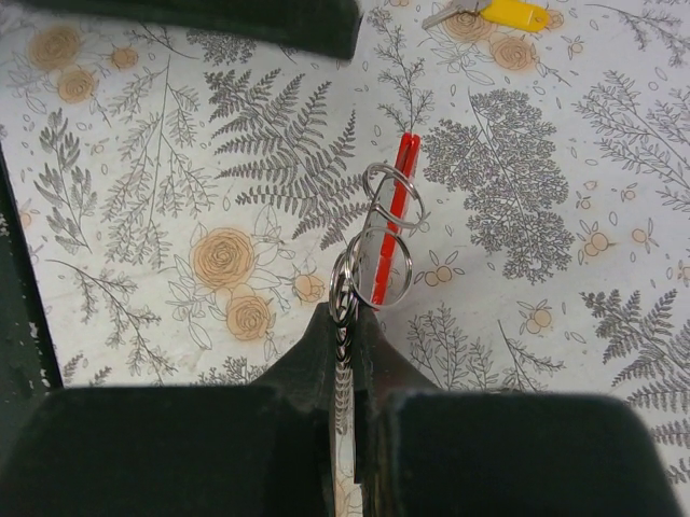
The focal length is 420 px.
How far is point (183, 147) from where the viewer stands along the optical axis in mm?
280

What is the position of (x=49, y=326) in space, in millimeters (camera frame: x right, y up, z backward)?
(-182, -39, -253)

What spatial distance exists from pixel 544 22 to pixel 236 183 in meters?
0.239

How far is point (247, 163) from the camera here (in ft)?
0.899

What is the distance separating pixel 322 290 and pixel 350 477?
0.103 meters

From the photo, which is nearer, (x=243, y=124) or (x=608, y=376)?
(x=608, y=376)

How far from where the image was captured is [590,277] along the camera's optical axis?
24.4 cm

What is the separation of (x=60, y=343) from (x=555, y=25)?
38.3 centimetres

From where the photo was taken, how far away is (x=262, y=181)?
27.0cm

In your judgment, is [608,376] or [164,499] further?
[608,376]

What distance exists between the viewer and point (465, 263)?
25.0 centimetres

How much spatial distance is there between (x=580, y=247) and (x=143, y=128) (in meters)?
0.291

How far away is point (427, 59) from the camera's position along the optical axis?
0.287 m

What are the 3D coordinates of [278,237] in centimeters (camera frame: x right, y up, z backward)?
(-4.3, 1.6, -26.0)

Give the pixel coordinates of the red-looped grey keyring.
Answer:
(392, 217)

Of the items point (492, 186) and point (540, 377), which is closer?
point (540, 377)

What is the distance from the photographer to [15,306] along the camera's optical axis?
25.6 centimetres

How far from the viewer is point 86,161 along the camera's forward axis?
281 mm
